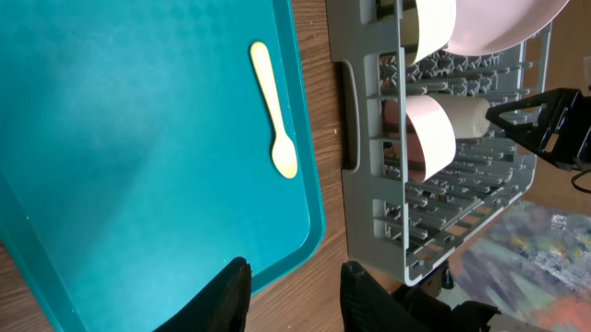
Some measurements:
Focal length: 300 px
- sideways move to the spoon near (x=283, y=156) (cm): 1.5 to the left
- remaining stroke from the gripper tips to the spoon (cm): 26.5
